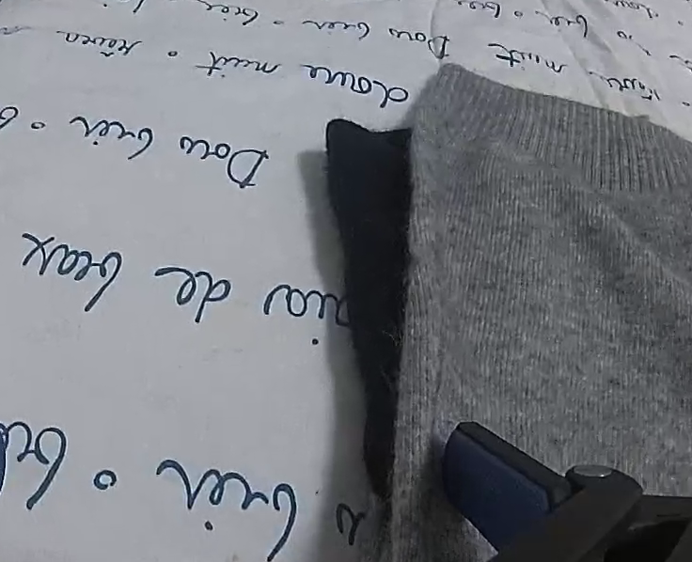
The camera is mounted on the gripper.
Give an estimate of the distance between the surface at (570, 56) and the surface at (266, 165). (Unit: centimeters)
~21.7 cm

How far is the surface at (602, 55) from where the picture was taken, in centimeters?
~38.6 cm

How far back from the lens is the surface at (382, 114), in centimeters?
~30.0 cm

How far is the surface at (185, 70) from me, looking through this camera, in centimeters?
~30.1 cm

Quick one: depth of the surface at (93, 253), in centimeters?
~21.6 cm

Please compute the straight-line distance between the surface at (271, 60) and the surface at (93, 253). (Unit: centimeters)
~14.7 cm

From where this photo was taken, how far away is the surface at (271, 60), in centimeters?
~31.8 cm

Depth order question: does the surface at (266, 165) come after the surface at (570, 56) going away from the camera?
no

